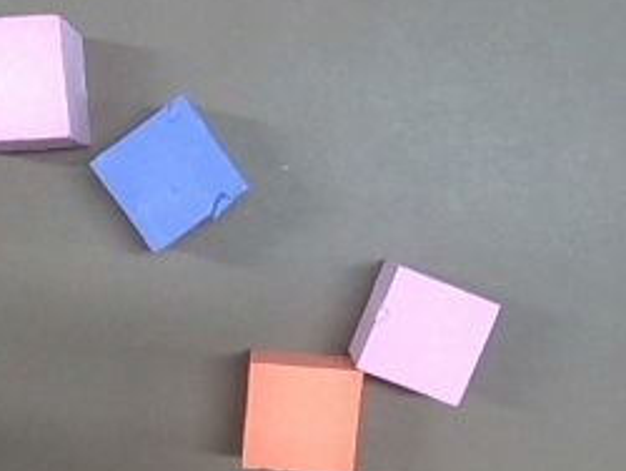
To shift the view from the orange block located at (x=304, y=399) toward the pink block located at (x=421, y=336), should the camera pan right or left?
Answer:
Right
Which would a vertical shutter slit moving right-to-left across the frame expose last, the orange block located at (x=304, y=399) or the pink block located at (x=421, y=336)?
Answer:
The orange block
